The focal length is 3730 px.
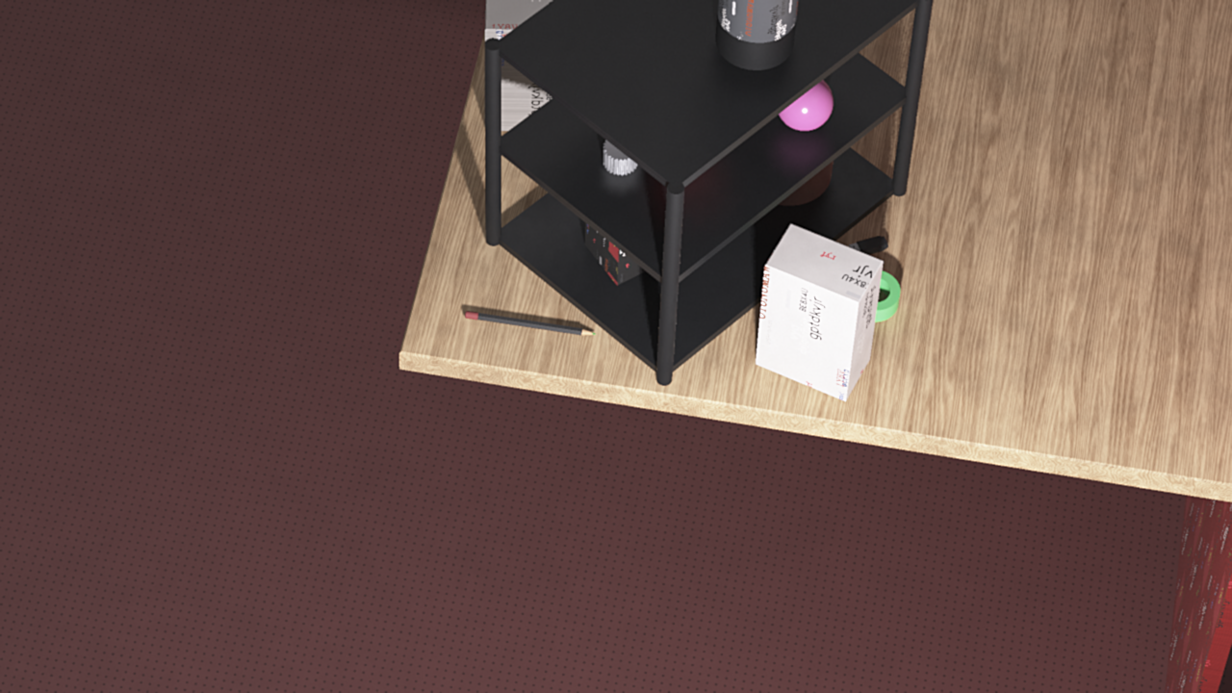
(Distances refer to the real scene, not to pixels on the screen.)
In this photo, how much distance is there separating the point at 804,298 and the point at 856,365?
0.112 meters

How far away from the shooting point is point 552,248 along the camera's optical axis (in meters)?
3.815

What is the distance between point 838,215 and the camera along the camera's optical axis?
12.635ft

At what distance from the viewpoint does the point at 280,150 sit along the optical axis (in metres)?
4.875

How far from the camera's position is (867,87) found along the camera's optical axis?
3761 millimetres

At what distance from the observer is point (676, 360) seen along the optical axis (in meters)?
3.735

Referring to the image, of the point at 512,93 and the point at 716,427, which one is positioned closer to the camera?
the point at 512,93

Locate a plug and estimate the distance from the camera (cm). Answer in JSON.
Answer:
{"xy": [870, 244], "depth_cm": 382.9}

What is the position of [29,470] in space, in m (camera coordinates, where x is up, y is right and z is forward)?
(-0.151, -0.718, 4.566)

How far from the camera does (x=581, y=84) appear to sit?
3.560 m

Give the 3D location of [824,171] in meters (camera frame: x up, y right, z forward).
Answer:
(0.180, 0.214, 3.838)

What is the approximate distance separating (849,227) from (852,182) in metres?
0.056

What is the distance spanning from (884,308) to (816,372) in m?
0.114

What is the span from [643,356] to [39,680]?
3.390ft

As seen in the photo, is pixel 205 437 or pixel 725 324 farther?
pixel 205 437

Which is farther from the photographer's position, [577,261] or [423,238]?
[423,238]

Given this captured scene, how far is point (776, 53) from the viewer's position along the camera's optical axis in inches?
140.30

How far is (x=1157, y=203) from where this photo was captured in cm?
388.4
